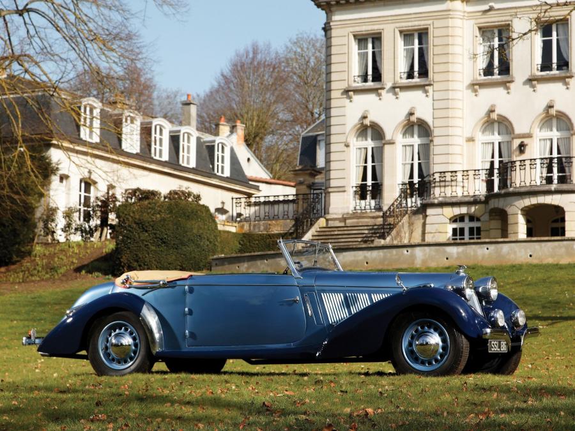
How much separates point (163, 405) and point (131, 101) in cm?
1836

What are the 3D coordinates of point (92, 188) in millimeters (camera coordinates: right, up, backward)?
(-7469, 1051, -37094)

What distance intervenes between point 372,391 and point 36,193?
26322mm

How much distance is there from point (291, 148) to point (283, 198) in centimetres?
1989

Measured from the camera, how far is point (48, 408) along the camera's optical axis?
758cm

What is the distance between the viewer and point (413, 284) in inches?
360

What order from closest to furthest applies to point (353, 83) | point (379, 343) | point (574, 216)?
1. point (379, 343)
2. point (574, 216)
3. point (353, 83)

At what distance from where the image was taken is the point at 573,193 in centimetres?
2772

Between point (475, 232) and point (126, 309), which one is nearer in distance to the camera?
point (126, 309)

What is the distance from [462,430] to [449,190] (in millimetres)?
26142

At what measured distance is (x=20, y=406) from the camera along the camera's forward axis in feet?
25.5

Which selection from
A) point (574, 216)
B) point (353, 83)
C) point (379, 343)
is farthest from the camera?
point (353, 83)

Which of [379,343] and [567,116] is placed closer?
[379,343]

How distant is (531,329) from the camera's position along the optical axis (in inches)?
368

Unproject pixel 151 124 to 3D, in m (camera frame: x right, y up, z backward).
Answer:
(-5.79, 3.88, -41.16)

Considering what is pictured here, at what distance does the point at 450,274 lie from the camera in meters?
9.21

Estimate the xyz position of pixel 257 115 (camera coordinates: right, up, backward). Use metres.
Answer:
(-1.97, 6.63, -64.44)

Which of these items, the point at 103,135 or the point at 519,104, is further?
the point at 103,135

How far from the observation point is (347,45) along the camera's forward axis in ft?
112

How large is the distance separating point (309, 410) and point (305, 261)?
284 cm

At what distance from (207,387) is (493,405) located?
267cm

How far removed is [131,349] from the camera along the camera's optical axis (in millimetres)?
9695

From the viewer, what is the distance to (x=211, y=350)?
30.9ft
